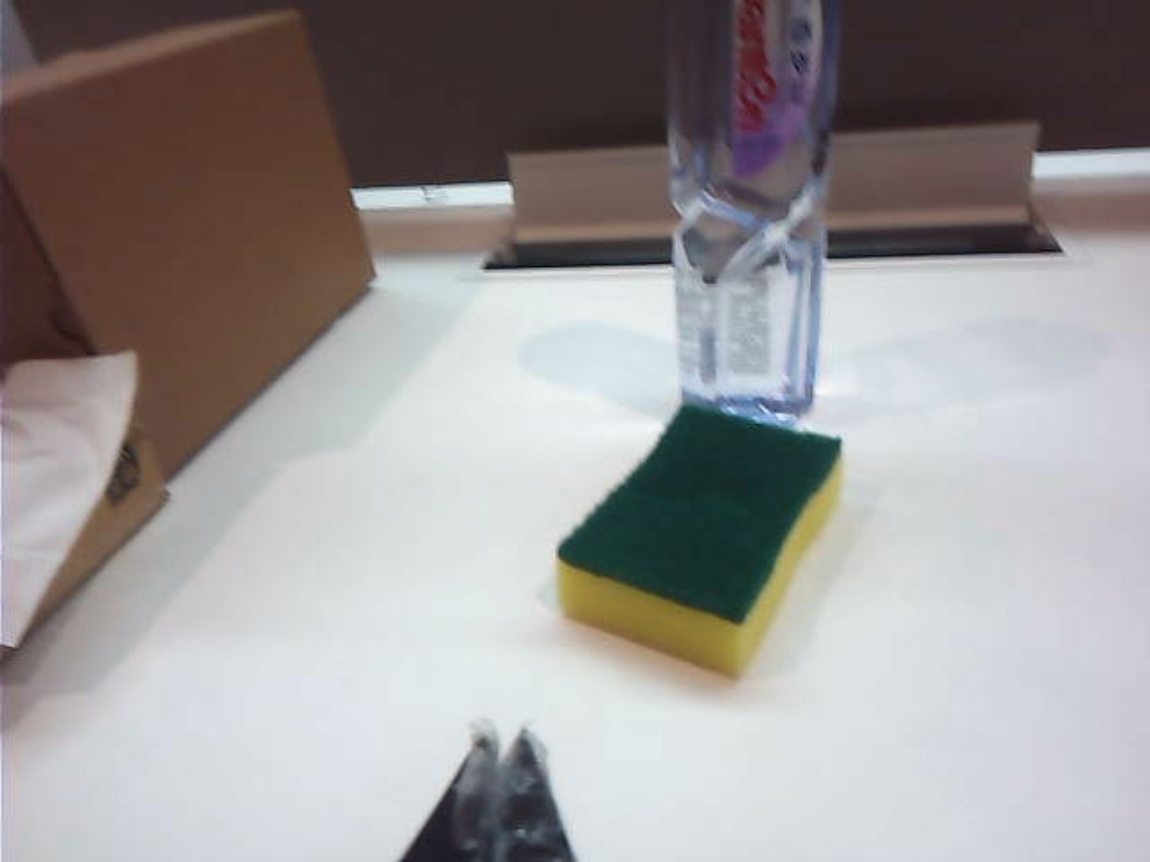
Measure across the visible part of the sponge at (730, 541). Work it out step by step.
True span: about 6.8 cm
Edge pixels: (622, 483), (791, 575)
Span in the image = sqrt((791 - 622)^2 + (575 - 483)^2) = 192 px
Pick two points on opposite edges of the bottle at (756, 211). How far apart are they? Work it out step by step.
True span: about 5.5 cm
Edge pixels: (678, 211), (822, 211)
Span in the image = 822 - 678 = 144 px
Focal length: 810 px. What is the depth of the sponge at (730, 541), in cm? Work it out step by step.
Depth = focal length * true span / span in the image = 810 * 6.8 / 192 = 28.7 cm
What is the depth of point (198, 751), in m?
0.260
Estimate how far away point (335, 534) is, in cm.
34.5
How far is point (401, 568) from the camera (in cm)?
32.2
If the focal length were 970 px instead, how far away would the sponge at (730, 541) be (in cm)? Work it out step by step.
Depth = focal length * true span / span in the image = 970 * 6.8 / 192 = 34.4 cm
